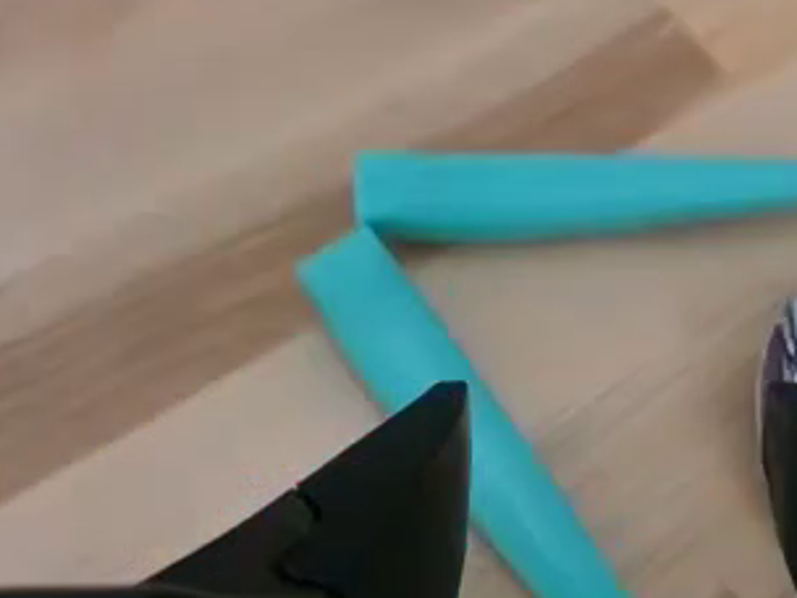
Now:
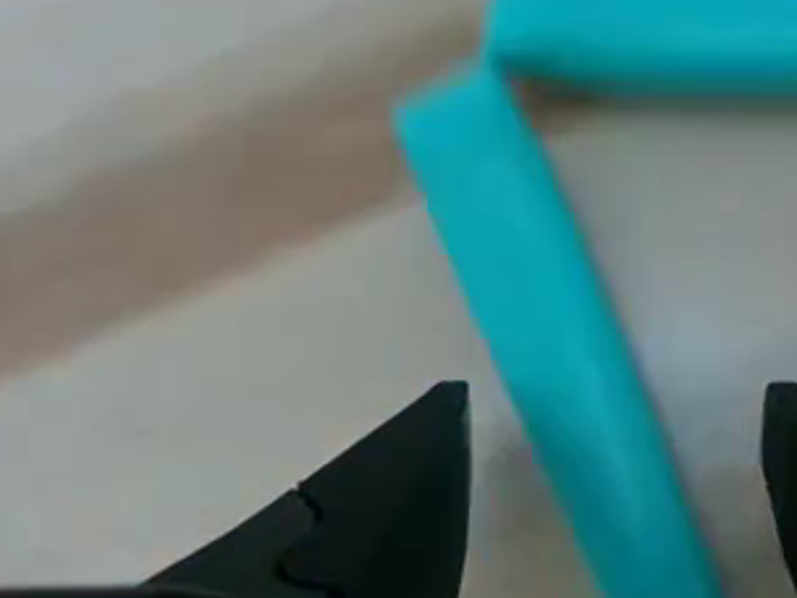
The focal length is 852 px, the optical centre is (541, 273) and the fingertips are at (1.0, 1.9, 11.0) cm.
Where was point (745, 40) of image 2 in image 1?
[536, 203]
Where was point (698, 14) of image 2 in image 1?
[504, 187]
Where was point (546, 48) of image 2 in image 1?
[405, 215]
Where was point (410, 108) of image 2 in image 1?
[311, 263]
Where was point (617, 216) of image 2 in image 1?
[468, 329]
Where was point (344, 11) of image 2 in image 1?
[219, 192]
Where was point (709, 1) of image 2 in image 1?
[509, 178]
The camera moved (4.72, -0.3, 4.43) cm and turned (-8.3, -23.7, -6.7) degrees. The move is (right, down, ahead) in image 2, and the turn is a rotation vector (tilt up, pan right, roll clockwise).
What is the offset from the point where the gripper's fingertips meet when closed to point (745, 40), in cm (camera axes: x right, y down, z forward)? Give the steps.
In image 1: (536, 203)
Lens distortion: small
With the camera's turn undone = (536, 203) rotated by (8.3, 23.7, 6.7) degrees = (931, 85)
Parallax in x = 931 - 745 = 186 px
Pixels from centre = 931 - 541 = 390 px
Depth = (focal length · move right - pixels from centre · move ahead) / parallax = (852 · 4.72 - 390 · 4.43) / 186 = (4021.44 - 1727.7) / 186 = 2293.74 / 186 = 12.3 cm
Right of the camera = (x - centre x) · depth / focal length = (745 - 541) · 12.3 / 852 = 2.9 cm
Down from the camera = (y - centre y) · depth / focal length = (40 - 273) · 12.3 / 852 = -3.4 cm
Offset = (right, down, depth) - fingertips = (2.9, -3.4, 12.3) - (1.0, 1.9, 11.0) = (1.9, -5.3, 1.3) cm
Between the fingers? no
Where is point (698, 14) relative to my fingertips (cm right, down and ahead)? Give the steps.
In image 1: (504, 187)
Lens distortion: small
With the camera's turn undone = (504, 187) rotated by (8.3, 23.7, 6.7) degrees = (895, 65)
Parallax in x = 895 - 698 = 197 px
Pixels from centre = 895 - 541 = 354 px
Depth = (focal length · move right - pixels from centre · move ahead) / parallax = (852 · 4.72 - 354 · 4.43) / 197 = (4021.44 - 1568.22) / 197 = 2453.22 / 197 = 12.5 cm
Right of the camera = (x - centre x) · depth / focal length = (698 - 541) · 12.5 / 852 = 2.3 cm
Down from the camera = (y - centre y) · depth / focal length = (14 - 273) · 12.5 / 852 = -3.8 cm
Offset = (right, down, depth) - fingertips = (2.3, -3.8, 12.5) - (1.0, 1.9, 11.0) = (1.3, -5.7, 1.5) cm
Between the fingers? no
